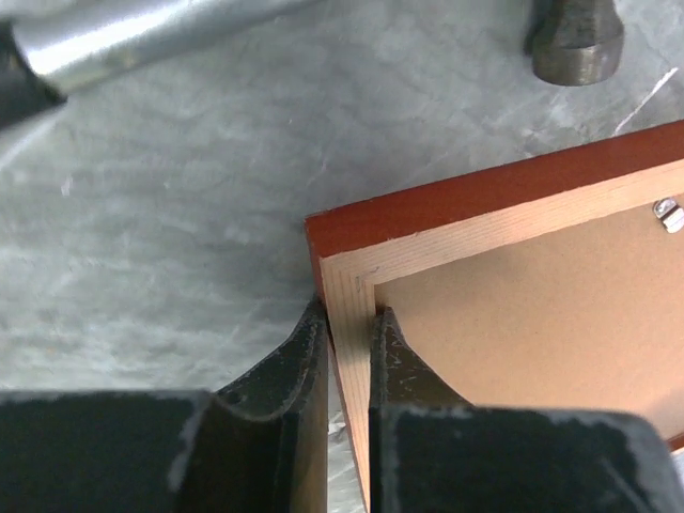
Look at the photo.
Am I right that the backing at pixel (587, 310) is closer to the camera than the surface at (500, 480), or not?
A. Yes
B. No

B.

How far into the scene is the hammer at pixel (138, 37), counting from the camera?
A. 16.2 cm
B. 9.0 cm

B.

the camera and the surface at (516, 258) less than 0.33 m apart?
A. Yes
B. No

A.

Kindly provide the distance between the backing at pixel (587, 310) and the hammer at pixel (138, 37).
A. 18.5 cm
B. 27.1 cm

A.

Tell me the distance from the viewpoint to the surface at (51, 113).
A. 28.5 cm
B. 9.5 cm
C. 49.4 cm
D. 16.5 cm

B.

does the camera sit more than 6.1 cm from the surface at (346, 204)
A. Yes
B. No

A.

